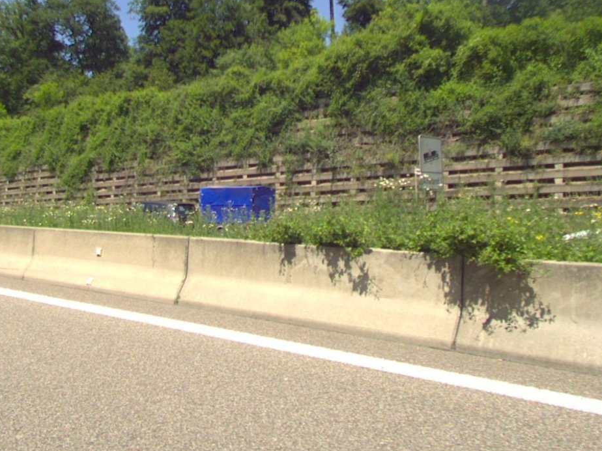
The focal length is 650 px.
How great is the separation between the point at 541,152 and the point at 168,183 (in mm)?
22364

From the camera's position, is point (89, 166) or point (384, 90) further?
point (89, 166)

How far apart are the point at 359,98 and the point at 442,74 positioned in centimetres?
435

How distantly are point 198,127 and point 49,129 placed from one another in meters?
17.3

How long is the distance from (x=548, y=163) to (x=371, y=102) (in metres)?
9.26

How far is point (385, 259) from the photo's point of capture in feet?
21.4

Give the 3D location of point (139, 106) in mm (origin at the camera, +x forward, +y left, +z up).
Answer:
(44352, 11388, 8147)

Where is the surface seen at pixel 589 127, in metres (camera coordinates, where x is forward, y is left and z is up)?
(27.11, -11.34, 3.82)

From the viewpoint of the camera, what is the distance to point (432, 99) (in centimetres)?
3126

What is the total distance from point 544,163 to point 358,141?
29.9 feet

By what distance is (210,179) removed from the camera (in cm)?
3894

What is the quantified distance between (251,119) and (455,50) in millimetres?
12189

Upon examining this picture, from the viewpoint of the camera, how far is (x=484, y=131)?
29.8 m

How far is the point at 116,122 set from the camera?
4497 centimetres

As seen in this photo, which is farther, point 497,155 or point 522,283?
point 497,155

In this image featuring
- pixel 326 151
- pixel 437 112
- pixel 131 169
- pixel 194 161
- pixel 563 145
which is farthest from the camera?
pixel 131 169

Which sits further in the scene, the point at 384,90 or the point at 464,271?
the point at 384,90

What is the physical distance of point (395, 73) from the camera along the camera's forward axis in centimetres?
3280

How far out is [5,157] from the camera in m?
52.6

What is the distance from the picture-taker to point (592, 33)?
28.8 metres

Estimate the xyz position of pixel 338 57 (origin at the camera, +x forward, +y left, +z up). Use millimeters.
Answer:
(33784, -1915, 8534)

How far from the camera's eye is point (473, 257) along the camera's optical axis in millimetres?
6010

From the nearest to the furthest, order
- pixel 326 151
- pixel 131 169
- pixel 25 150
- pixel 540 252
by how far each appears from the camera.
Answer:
pixel 540 252 < pixel 326 151 < pixel 131 169 < pixel 25 150
